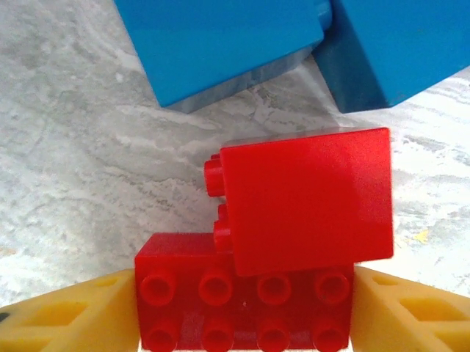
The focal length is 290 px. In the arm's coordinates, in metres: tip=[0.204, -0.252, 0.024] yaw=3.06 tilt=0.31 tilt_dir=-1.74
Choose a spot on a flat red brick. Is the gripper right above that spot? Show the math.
Flat red brick: at (242, 294)
Where the gripper would land: (242, 284)
Error right in the picture ~ 0.000 m
Error up in the picture ~ 0.003 m
Picture right, in the arm's axes = (cos(yaw), sin(yaw)) = (cos(3.06), sin(3.06)) = (-0.997, 0.082)
Picture up, in the arm's axes = (-sin(yaw), cos(yaw)) = (-0.082, -0.997)
Move = error right * picture right + error up * picture up = 0.000 * (-0.997, 0.082) + 0.003 * (-0.082, -0.997) = (0.000, -0.003) m
New position = tip + move = (0.204, -0.252) + (0.000, -0.003) = (0.204, -0.255) m
Length of the move = sqrt(0.000**2 + (-0.003)**2) = 0.003 m
Lined up (within 0.02 m)? 0.003 < 0.02, so yes
